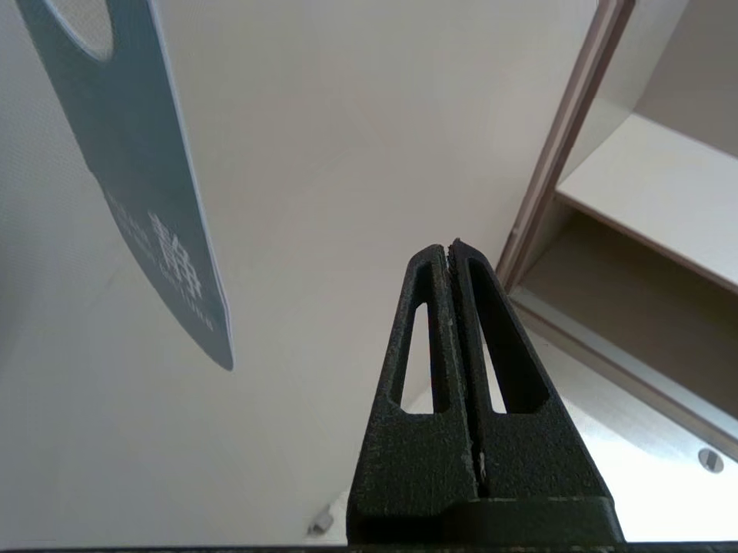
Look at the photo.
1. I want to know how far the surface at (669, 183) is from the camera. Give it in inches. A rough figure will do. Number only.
40
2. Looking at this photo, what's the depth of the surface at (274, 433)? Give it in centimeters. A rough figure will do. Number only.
56
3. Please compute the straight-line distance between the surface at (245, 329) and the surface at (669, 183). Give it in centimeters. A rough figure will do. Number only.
98
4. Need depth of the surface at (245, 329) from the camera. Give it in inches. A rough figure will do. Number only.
16
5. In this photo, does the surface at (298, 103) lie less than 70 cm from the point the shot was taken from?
yes
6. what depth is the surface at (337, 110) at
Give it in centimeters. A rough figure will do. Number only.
36
